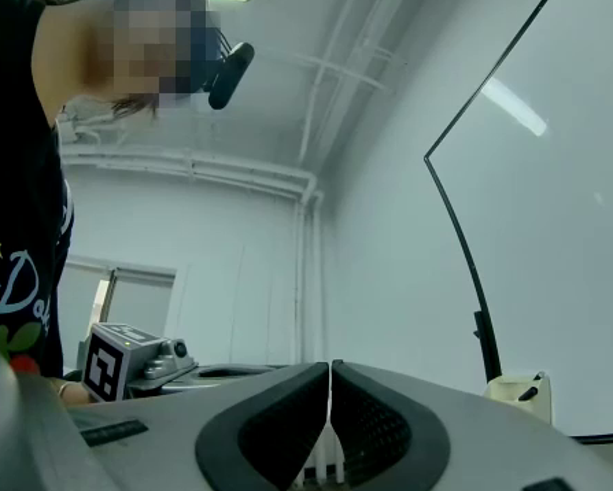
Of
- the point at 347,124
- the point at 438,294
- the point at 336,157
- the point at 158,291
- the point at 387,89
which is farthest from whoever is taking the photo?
the point at 336,157

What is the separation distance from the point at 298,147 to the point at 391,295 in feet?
6.839

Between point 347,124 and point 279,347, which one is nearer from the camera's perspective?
point 279,347

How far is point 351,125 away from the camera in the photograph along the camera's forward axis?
2092 millimetres

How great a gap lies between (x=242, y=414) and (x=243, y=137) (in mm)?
2754

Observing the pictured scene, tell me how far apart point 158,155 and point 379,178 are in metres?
2.108

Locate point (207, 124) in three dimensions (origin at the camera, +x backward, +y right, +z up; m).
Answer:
(-2.160, -1.175, 1.419)

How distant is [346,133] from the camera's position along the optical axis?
2182 millimetres

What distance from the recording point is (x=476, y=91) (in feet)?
1.238

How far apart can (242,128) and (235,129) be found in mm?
86

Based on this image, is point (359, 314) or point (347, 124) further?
point (347, 124)

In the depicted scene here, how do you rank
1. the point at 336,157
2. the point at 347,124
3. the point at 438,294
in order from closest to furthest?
the point at 438,294
the point at 347,124
the point at 336,157

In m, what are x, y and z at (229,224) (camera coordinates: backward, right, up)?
(-1.982, -0.752, 0.210)

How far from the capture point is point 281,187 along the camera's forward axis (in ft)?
7.022

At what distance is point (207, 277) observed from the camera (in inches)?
66.24

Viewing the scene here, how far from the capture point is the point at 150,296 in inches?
63.13

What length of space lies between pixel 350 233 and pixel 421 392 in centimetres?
181.2

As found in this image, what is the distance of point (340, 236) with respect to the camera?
2.038m

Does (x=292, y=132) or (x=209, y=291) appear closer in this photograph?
(x=209, y=291)

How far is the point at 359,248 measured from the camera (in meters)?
1.624

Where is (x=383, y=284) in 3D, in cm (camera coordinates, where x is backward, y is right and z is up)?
(-125.7, 49.5, -25.3)

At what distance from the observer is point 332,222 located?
2289 mm

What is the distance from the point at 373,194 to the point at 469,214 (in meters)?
1.131
